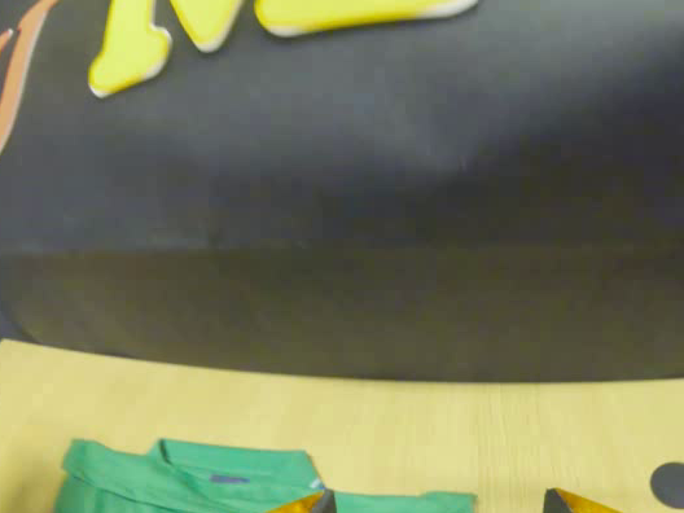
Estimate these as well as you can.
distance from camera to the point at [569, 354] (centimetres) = 31.7
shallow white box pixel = Not in frame.
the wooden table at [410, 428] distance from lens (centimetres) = 32.6
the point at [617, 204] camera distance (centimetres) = 22.5
